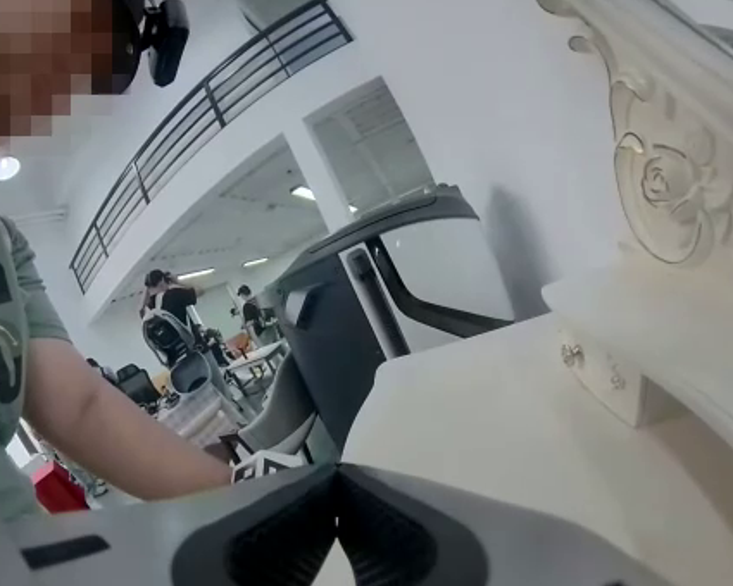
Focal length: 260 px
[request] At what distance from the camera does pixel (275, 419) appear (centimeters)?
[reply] Approximately 76.5cm.
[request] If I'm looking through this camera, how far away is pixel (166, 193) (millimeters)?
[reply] Approximately 2685mm.
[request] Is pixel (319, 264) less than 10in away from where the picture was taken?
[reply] No.
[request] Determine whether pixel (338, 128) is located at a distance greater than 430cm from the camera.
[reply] No.
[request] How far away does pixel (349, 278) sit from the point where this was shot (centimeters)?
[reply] Approximately 64.0cm.
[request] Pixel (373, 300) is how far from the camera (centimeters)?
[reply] Approximately 63.8cm.
